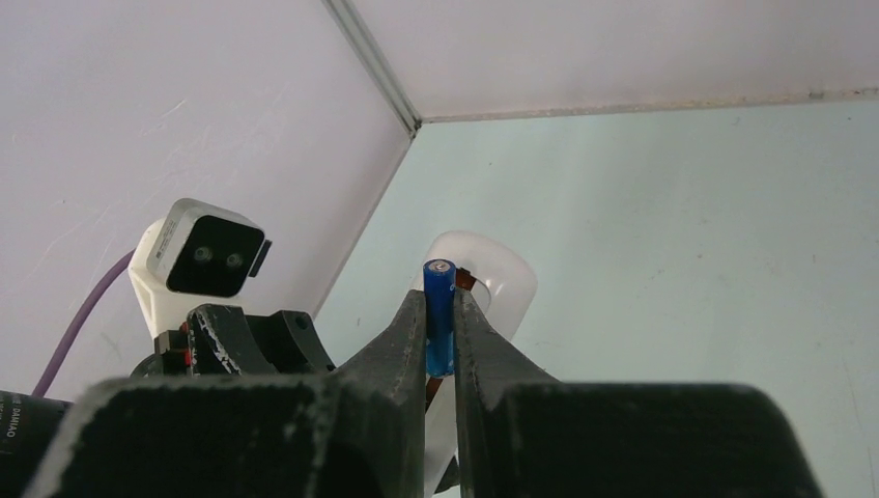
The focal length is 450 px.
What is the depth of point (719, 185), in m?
0.56
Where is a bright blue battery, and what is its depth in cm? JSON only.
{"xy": [437, 267], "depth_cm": 14.0}
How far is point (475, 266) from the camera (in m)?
0.16
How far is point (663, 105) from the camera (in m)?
0.68
